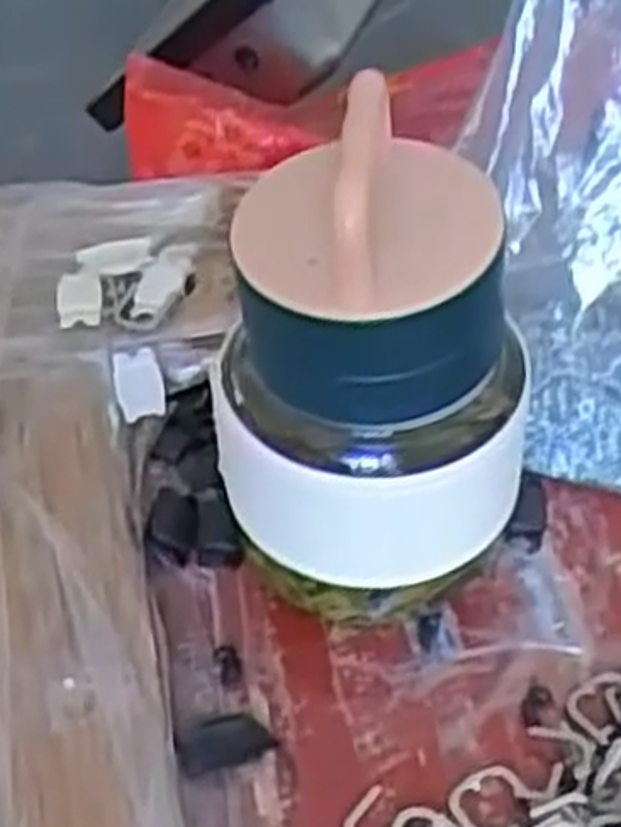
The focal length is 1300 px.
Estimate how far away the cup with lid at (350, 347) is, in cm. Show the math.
Edge pixels: (370, 68), (370, 622)
True size ≈ 13.5 cm
Size in the image = 622 - 68 = 554 px
Distance = focal length × true size / size in the image = 1300 × 13.5 / 554 = 31.7 cm
